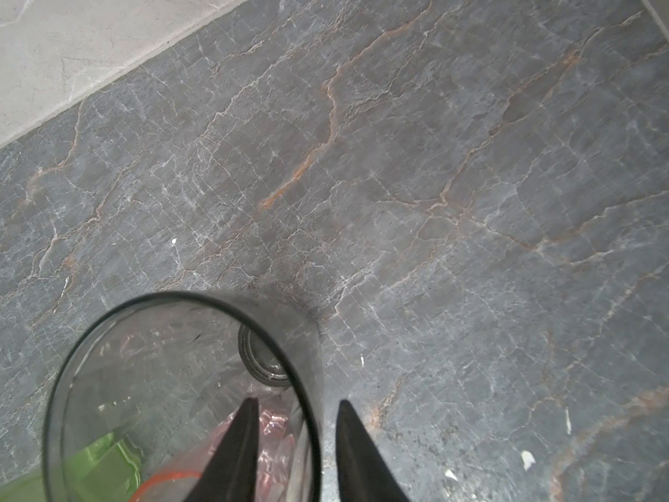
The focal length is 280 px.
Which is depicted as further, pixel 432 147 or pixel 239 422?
pixel 432 147

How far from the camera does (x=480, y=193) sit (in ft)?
0.700

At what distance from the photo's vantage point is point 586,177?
0.211 m

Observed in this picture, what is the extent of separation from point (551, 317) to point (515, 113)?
0.132m

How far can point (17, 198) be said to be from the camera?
0.768 feet

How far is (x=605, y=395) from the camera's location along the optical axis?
19.9 cm

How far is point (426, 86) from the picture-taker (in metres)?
0.223

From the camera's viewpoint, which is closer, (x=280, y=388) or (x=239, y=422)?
(x=239, y=422)

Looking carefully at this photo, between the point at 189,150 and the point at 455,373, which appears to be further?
the point at 189,150

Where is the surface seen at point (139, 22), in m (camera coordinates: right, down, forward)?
(-0.174, -0.191, 0.229)

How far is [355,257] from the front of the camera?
0.214 meters

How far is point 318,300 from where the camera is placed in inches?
8.35

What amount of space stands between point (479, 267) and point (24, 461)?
40.3 centimetres

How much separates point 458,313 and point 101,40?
36.6 cm

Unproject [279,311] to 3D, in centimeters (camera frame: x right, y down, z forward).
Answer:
(-4.4, 4.4, 21.2)

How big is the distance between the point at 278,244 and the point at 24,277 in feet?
0.810

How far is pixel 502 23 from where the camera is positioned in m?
0.224
